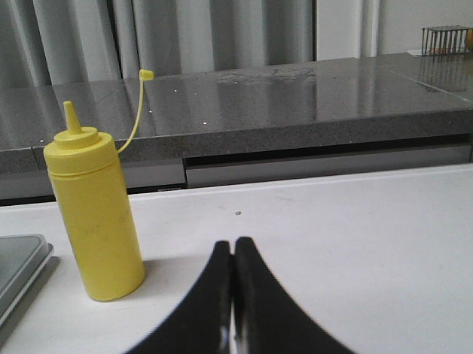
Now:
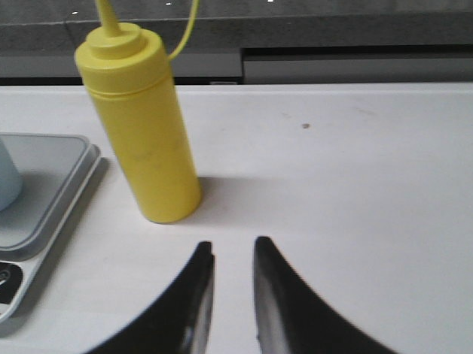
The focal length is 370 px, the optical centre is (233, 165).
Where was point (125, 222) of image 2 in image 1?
[73, 304]
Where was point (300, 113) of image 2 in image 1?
[234, 205]
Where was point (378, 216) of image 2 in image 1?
[299, 273]
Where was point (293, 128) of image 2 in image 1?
[227, 216]
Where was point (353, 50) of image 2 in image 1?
[273, 156]
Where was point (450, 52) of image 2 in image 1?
[346, 153]
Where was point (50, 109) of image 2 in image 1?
[8, 222]
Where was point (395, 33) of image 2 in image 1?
[299, 140]
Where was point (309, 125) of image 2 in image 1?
[241, 213]
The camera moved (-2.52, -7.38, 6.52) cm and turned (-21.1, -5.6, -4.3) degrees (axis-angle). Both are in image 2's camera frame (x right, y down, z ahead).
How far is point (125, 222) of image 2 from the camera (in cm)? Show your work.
Same point in image 1: (73, 304)
Lens distortion: small
Corrected for the turn = (73, 304) rotated by (21.1, 5.6, 4.3) degrees = (118, 150)
Disparity in y = 150 - 222 = -72 px
Pixels from centre = 150 - 165 = -15 px
Depth = (focal length * move down - pixels from centre * move ahead) / disparity = (370 * (-7.38) - (-15) * 6.52) / (-72) = (-2730.6 - (-97.8)) / (-72) = -2632.8 / (-72) = 36.6 cm
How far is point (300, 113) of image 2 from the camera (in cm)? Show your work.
Same point in image 1: (234, 205)
Lens distortion: small
Corrected for the turn = (234, 205) rotated by (21.1, 5.6, 4.3) degrees = (273, 68)
Disparity in y = 68 - 113 = -45 px
Pixels from centre = 68 - 165 = -97 px
Depth = (focal length * move down - pixels from centre * move ahead) / disparity = (370 * (-7.38) - (-97) * 6.52) / (-45) = (-2730.6 - (-632.44)) / (-45) = -2098.16 / (-45) = 46.6 cm
